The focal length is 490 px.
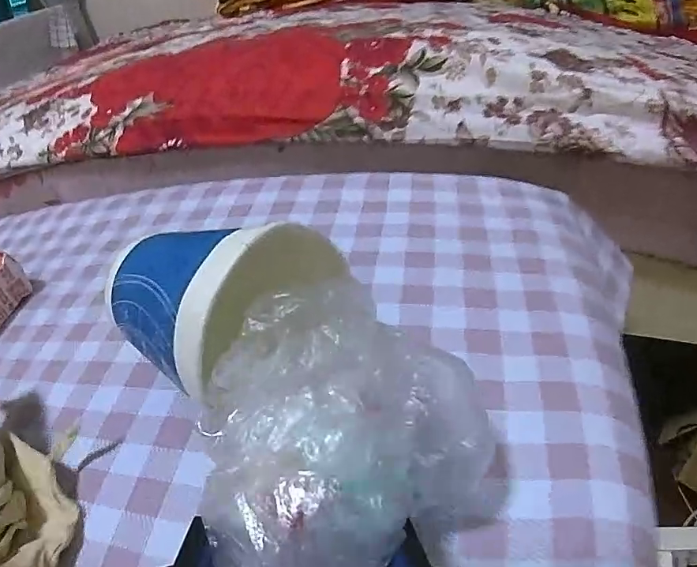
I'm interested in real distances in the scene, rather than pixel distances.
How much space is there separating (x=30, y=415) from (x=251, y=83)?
0.977ft

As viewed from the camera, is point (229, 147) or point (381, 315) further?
point (229, 147)

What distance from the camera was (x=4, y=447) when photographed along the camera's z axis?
14.6cm

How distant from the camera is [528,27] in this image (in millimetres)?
506

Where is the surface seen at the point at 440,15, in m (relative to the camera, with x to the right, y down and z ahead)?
(0.124, -0.357, 0.558)

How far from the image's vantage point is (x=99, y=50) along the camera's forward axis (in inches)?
45.20

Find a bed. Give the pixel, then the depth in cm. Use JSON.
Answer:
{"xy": [372, 82], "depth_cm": 34.7}

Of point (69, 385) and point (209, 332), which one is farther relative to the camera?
point (69, 385)

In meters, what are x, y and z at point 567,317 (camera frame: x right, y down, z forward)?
(0.099, 0.011, 0.204)

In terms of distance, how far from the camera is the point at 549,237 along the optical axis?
0.26 metres

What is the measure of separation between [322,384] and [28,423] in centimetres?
16.3

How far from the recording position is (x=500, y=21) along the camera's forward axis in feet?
1.81

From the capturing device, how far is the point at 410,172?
1.159ft

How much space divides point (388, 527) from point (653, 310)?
1.408 feet

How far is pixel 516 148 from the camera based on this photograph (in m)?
0.33

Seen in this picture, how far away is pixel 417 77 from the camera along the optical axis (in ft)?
1.12

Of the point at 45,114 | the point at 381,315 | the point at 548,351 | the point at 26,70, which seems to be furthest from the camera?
the point at 26,70

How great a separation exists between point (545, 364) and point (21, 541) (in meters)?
0.21
